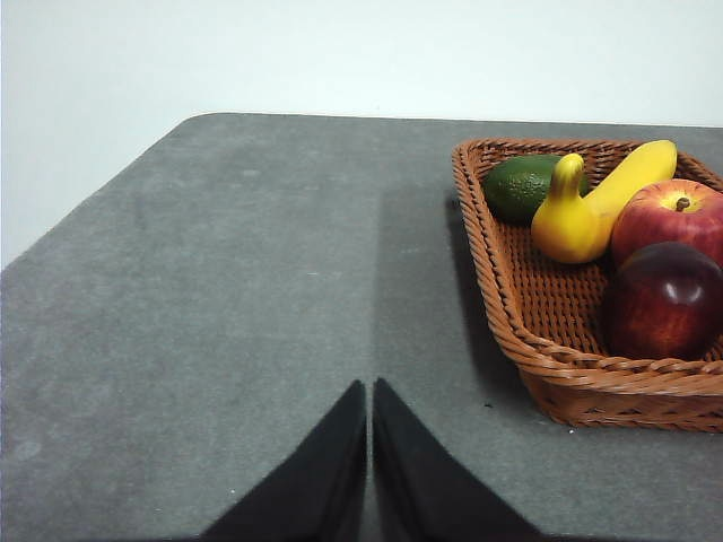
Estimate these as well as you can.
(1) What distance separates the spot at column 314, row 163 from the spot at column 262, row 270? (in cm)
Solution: 22 centimetres
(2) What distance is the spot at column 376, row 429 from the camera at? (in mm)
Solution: 107 millimetres
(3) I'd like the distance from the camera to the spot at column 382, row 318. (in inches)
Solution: 13 inches
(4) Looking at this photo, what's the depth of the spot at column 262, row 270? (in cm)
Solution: 38 centimetres
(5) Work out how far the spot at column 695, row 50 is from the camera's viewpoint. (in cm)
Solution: 66 centimetres
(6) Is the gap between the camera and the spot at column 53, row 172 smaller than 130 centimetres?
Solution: yep
